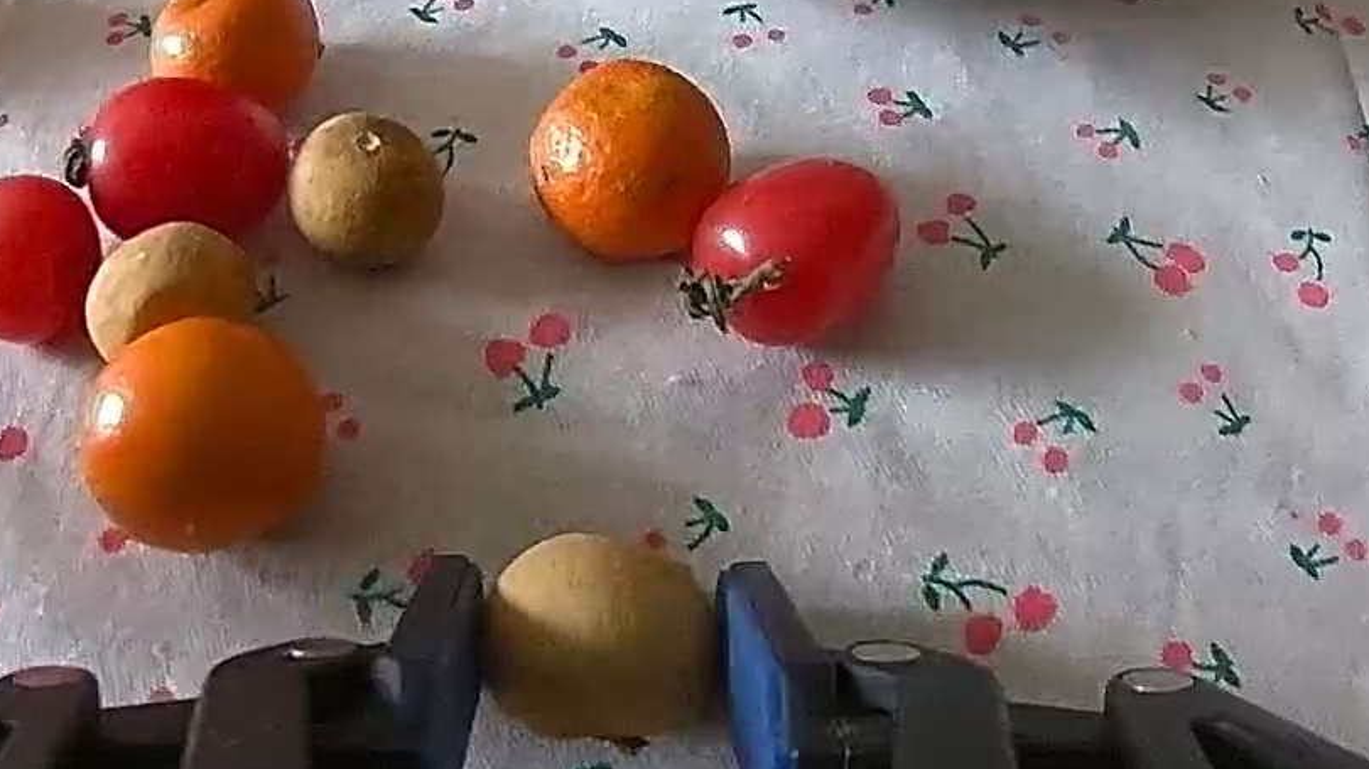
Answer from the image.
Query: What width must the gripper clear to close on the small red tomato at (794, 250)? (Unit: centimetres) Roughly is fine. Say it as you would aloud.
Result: Three centimetres.
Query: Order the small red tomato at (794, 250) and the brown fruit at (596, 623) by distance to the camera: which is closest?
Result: The brown fruit.
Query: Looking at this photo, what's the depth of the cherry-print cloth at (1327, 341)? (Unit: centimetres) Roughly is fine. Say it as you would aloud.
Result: Nineteen centimetres.
